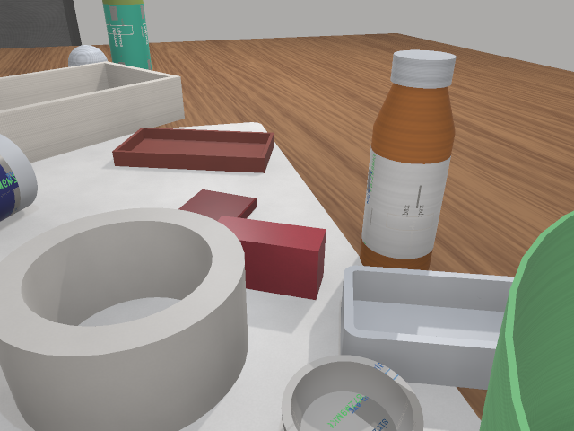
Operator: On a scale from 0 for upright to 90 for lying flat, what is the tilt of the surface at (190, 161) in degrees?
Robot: 0
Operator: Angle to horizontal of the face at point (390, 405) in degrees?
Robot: 63
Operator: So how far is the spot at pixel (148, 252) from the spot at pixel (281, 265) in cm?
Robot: 6.9
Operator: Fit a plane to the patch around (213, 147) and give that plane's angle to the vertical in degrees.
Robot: 90
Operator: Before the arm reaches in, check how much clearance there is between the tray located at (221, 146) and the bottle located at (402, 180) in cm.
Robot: 13.9
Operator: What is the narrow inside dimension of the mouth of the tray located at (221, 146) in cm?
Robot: 6.4
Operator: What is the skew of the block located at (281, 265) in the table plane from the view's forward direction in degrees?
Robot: 76
